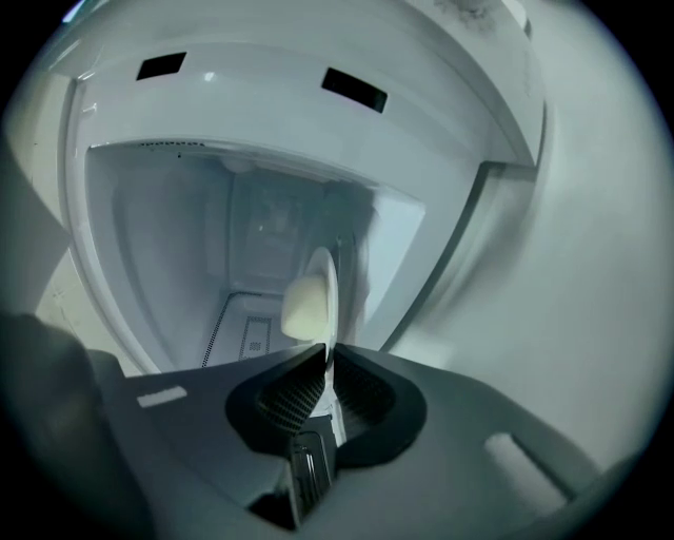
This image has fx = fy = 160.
From the lens, the point at [215, 275] is about 30.9cm away.
Judging by eye, the point at [223, 306] is 31.5cm from the camera.
The estimated depth of the point at [200, 305] from the camera is 24.7cm.
Judging by eye, the point at [301, 239] is 35.4cm from the camera.
